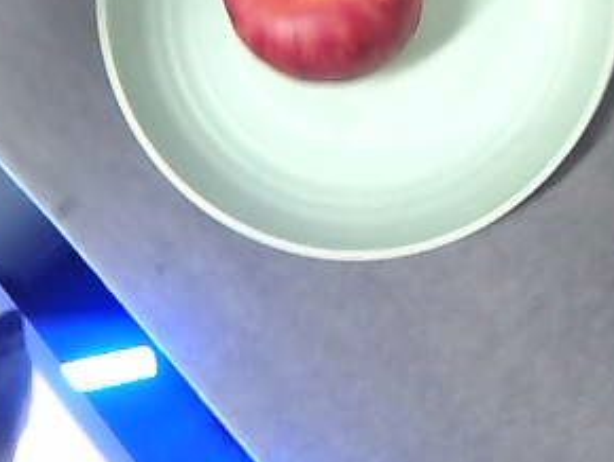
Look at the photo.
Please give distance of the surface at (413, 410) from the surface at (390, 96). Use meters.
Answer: 0.124 m
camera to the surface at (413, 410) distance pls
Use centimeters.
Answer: 38.2 cm
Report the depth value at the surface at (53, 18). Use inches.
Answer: 15.6 in
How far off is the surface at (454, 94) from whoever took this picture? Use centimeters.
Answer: 37.0 cm
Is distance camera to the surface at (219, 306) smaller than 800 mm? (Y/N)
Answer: Y
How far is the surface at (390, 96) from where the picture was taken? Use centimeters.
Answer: 37.4 cm
